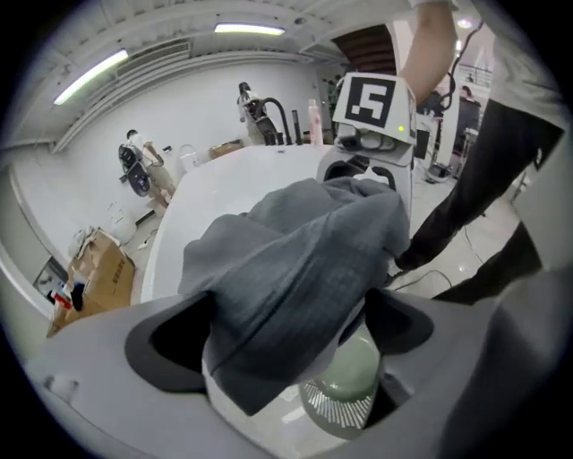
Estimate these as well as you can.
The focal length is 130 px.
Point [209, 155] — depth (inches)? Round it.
Around 100 inches.
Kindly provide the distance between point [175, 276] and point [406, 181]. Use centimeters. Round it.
38 centimeters or so.
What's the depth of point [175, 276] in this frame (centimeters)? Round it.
Looks like 20 centimeters.
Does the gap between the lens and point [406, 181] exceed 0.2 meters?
no
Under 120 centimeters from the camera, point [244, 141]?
no
